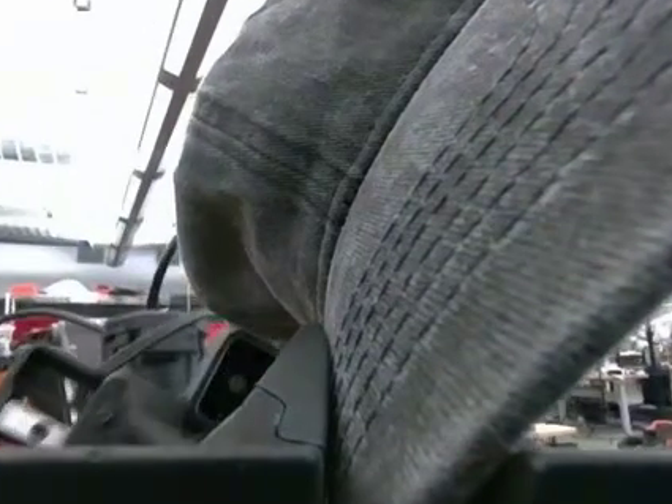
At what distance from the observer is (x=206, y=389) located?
234 mm

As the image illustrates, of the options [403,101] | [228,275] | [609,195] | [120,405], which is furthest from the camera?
[120,405]

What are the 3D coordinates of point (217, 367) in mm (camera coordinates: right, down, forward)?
(-57, 55, 237)

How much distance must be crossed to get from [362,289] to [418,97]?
33mm

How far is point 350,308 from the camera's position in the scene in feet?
0.272

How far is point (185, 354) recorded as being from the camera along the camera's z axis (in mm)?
290

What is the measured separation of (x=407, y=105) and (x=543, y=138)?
3.1 centimetres

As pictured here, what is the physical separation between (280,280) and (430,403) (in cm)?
5.4

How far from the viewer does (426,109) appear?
0.081 meters

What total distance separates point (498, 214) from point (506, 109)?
0.047 ft

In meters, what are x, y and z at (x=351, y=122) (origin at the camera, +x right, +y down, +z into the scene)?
(0.003, -0.025, 0.097)

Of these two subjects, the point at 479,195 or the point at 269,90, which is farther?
the point at 269,90

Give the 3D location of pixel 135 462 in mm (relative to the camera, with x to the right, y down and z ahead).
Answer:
(-13, 14, 32)

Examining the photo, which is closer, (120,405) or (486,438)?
(486,438)

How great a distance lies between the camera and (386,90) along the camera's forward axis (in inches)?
3.69

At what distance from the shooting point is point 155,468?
33mm

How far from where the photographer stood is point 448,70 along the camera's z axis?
0.080 meters

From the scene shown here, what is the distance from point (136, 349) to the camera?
27.1 cm

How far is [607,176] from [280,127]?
6.4cm

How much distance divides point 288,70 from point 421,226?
0.162ft

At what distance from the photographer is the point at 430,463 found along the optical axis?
5.7cm

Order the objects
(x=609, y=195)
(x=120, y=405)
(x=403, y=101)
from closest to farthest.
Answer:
(x=609, y=195) → (x=403, y=101) → (x=120, y=405)
